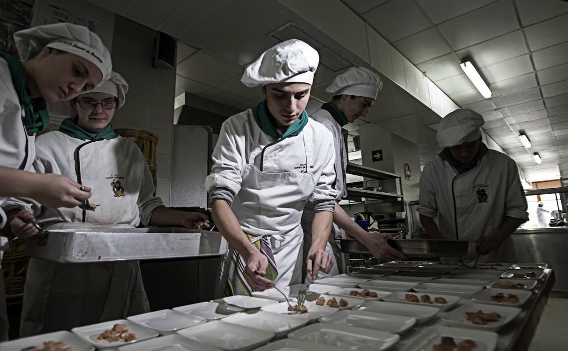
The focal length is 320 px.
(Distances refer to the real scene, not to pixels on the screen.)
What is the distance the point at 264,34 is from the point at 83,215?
228 cm

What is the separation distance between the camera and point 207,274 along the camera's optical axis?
238 cm

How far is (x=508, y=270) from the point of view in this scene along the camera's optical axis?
160cm

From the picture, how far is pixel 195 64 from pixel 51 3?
1.72 m

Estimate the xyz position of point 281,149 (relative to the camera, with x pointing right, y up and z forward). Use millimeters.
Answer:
(-13, 111, 1358)

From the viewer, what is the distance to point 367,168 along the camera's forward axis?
15.6 feet

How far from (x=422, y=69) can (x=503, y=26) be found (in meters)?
1.11

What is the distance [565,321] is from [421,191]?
1705 mm

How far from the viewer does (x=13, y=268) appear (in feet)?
4.98

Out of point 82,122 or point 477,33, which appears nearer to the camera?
point 82,122

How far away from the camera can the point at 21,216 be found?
1041 mm

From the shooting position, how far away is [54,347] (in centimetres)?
60

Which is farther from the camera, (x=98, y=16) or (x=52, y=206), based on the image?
(x=98, y=16)

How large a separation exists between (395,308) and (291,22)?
2.54m

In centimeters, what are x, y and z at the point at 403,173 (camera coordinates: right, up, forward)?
(225, 3, 604)

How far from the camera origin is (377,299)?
3.31 ft

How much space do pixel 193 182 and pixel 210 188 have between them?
2305 mm

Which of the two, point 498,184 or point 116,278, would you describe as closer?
point 116,278

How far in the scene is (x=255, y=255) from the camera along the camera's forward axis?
1.02 meters

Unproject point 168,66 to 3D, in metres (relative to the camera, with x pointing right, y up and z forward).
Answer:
(-1.15, 1.08, 3.19)

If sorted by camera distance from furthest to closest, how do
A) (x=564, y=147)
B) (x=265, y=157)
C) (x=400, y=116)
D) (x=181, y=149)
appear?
(x=564, y=147), (x=400, y=116), (x=181, y=149), (x=265, y=157)

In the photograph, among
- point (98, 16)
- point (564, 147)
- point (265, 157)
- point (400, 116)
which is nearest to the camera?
point (265, 157)

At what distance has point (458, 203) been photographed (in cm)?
225
